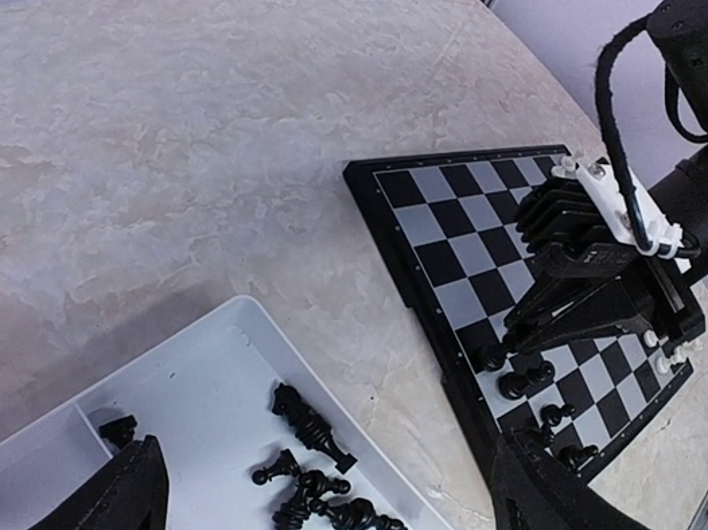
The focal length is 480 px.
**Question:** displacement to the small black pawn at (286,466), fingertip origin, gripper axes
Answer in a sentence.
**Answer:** It's 1.9 centimetres left, 11.7 centimetres down and 8.4 centimetres forward.

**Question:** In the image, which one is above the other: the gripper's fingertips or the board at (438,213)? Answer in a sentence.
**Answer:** The board at (438,213) appears above the gripper's fingertips in the image.

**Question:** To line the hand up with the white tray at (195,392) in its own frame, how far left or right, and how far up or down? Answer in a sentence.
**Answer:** To center the white tray at (195,392) on the tool axis, the gripper moves 6.7 centimetres left and 9.3 centimetres down.

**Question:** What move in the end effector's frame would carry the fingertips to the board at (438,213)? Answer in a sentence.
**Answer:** In the end effector's frame, the offset from the fingertips to the board at (438,213) is 8.5 centimetres right, 5.2 centimetres down and 25.1 centimetres forward.

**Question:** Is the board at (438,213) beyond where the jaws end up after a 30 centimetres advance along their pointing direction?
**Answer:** no

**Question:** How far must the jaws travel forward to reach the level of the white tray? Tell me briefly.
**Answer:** Roughly 11.2 centimetres.

